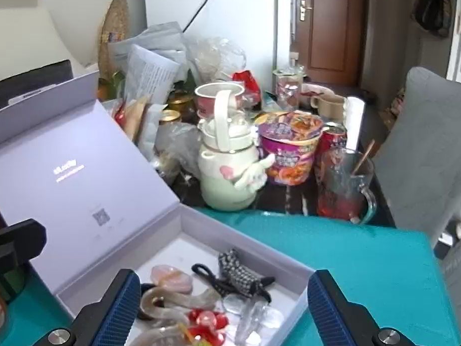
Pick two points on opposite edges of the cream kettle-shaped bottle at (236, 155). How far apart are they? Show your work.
Actual size ≈ 15.8 cm
Opposite edges: (236, 112), (236, 210)
Apparent size = 210 - 112 = 98 px
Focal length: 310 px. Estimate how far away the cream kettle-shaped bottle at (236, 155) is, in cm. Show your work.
Distance = focal length × actual size / apparent size = 310 × 15.8 / 98 = 50.0 cm
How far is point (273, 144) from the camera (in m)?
0.536
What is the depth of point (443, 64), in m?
1.483
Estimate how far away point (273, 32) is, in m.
0.939
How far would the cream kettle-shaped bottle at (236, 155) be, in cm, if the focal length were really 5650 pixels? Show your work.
Distance = focal length × actual size / apparent size = 5650 × 15.8 / 98 = 910.9 cm
